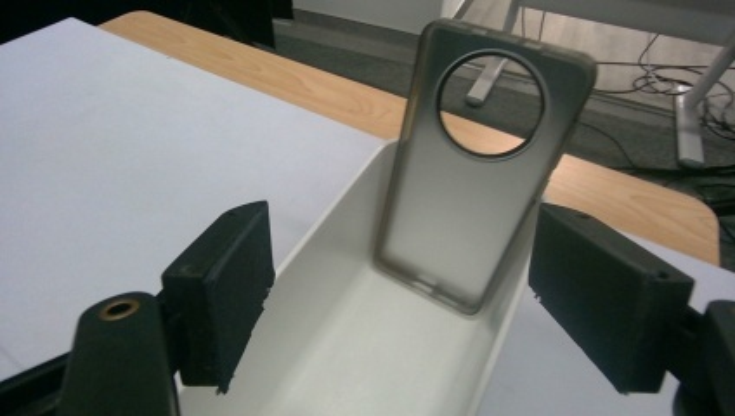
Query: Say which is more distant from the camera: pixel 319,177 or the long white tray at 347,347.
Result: pixel 319,177
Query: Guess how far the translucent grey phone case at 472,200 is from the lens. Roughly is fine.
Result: ~212 mm
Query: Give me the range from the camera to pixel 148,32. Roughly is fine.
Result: ~549 mm
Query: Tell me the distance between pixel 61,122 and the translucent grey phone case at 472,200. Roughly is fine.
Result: ~416 mm
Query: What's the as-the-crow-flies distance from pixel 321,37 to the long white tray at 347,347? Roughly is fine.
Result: ~1841 mm
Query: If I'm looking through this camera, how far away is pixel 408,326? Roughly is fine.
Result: ~245 mm
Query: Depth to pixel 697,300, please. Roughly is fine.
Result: ~260 mm
